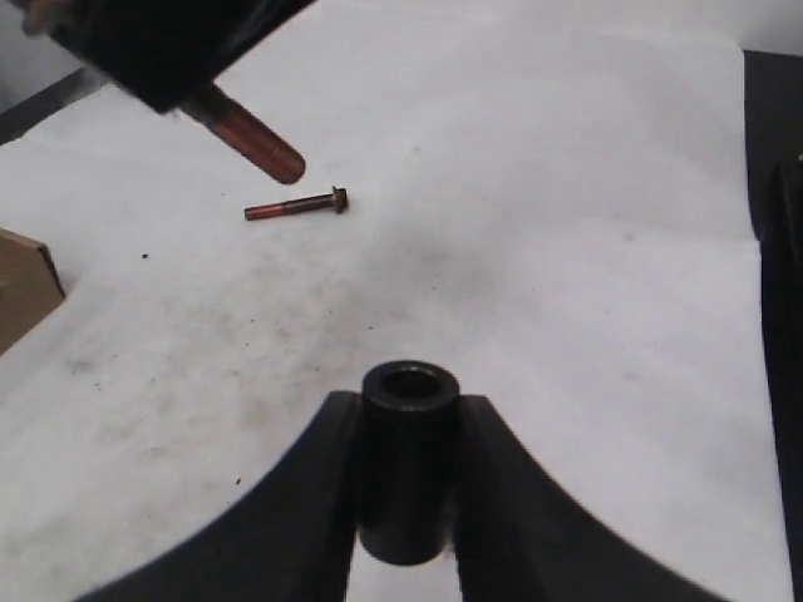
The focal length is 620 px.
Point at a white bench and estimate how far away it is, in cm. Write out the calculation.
Location: (565, 251)
Endpoints: (67, 301), (759, 301)
Apparent span = 759 - 67 = 692 px
Actual span: about 41.6 cm
Depth = focal length * actual span / apparent span = 620 * 41.6 / 692 = 37.3 cm
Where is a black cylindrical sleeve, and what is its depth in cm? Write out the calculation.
Location: (408, 463)
Endpoints: (398, 565), (415, 361)
Apparent span = sqrt((415 - 398)^2 + (565 - 361)^2) = 205 px
Actual span: about 3.7 cm
Depth = focal length * actual span / apparent span = 620 * 3.7 / 205 = 11.2 cm
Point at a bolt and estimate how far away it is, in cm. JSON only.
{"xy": [251, 129], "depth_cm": 14.8}
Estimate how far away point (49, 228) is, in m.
0.442
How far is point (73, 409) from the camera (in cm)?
32.3
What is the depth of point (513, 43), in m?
0.668
